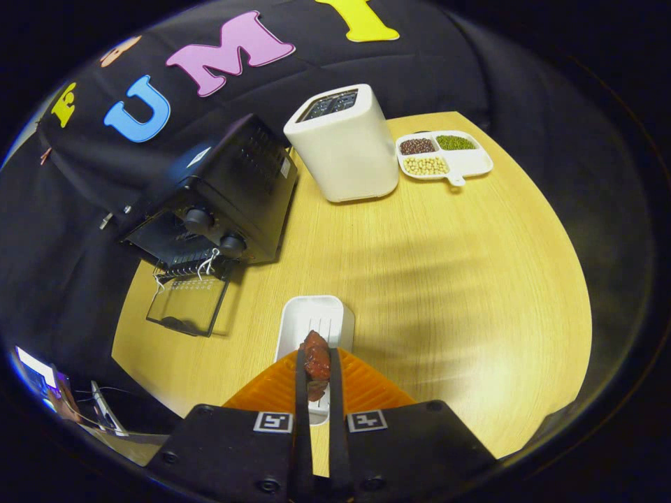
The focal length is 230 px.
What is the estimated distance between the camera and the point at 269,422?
0.185ft

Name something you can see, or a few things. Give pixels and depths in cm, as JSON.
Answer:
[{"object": "white ridged tray", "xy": [315, 318], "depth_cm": 24.9}, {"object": "black toaster oven", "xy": [226, 199], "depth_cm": 23.7}, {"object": "tall white toaster", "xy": [343, 144], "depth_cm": 24.5}, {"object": "wooden table", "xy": [456, 279], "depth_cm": 21.5}, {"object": "white divided dish", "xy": [444, 158], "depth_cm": 28.7}]

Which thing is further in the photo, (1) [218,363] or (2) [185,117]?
(2) [185,117]

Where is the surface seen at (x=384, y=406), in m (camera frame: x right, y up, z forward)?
(0.023, -0.075, 0.074)

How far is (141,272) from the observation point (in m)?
0.62

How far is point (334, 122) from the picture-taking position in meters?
0.22

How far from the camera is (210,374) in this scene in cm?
26.6

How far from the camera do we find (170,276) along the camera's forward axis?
1.275 feet

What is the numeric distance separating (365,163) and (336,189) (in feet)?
0.21

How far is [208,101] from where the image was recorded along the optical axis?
487mm

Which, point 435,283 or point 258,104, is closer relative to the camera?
point 435,283

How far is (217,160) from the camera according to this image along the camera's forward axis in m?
0.23

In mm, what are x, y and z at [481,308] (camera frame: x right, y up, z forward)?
(147, -62, 187)

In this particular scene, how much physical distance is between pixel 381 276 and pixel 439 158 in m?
0.23

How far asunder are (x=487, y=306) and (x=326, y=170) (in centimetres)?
26.4

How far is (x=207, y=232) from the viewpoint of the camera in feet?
0.79

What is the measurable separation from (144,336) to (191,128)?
783 millimetres

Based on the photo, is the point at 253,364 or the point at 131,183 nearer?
the point at 253,364
